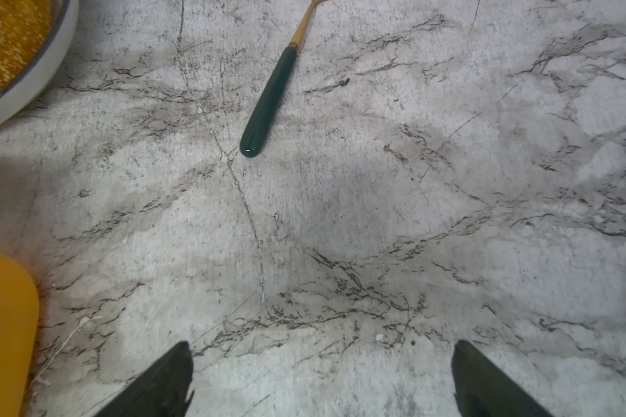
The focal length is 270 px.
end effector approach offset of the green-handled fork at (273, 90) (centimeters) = 14.3
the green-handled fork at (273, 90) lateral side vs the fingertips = left
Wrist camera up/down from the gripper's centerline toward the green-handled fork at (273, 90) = up
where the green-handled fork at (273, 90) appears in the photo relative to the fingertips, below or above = above
